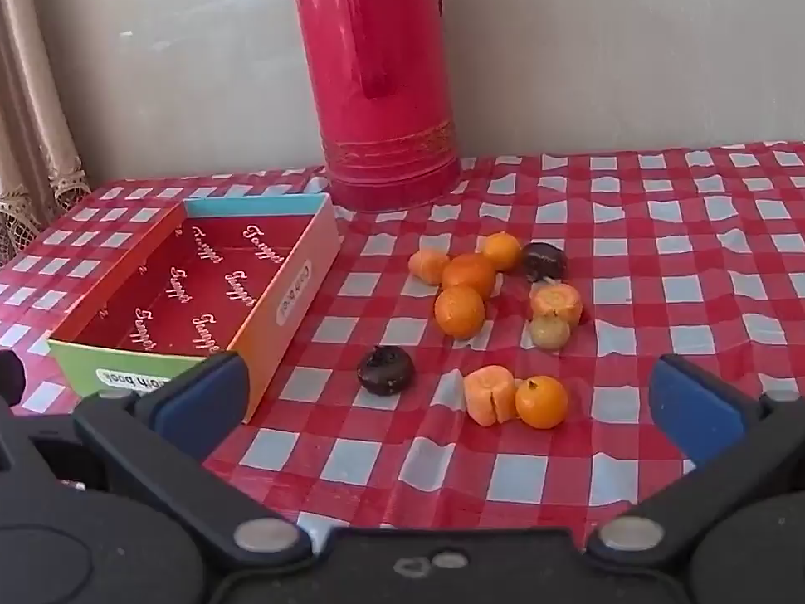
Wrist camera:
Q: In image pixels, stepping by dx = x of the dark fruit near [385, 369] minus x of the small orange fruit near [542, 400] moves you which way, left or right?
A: Left.
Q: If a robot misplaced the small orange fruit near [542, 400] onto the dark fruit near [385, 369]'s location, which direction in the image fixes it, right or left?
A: Right.
